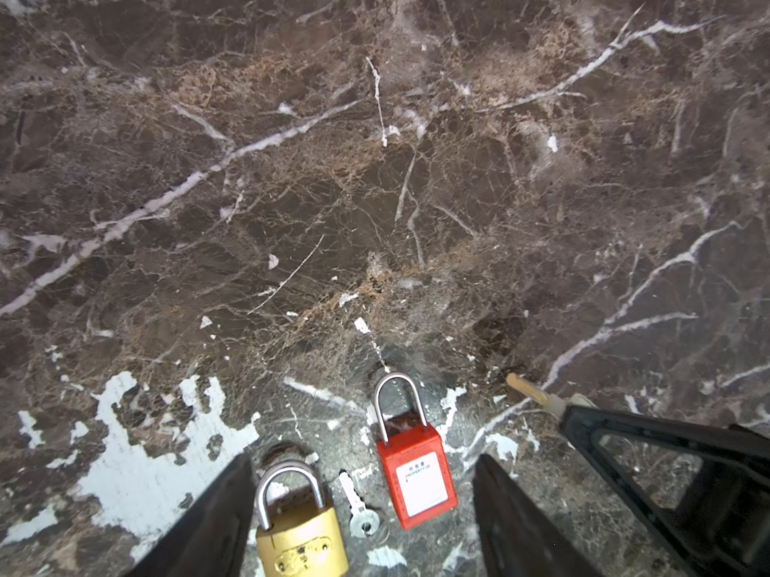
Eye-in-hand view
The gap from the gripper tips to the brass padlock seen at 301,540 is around 13.3cm.
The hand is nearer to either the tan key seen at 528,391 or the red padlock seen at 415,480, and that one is the red padlock.
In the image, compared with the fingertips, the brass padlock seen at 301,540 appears lower.
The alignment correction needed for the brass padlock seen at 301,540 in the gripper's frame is 3.3cm left and 12.0cm down.
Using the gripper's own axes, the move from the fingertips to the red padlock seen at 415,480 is 3.6cm right, 10.0cm down and 6.6cm forward.
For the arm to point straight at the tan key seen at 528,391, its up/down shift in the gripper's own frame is 6.8cm down.
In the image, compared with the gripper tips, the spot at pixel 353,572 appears lower.
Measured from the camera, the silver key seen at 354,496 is 21.1cm away.
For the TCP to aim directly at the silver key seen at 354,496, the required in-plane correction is 0.2cm left and 12.1cm down.
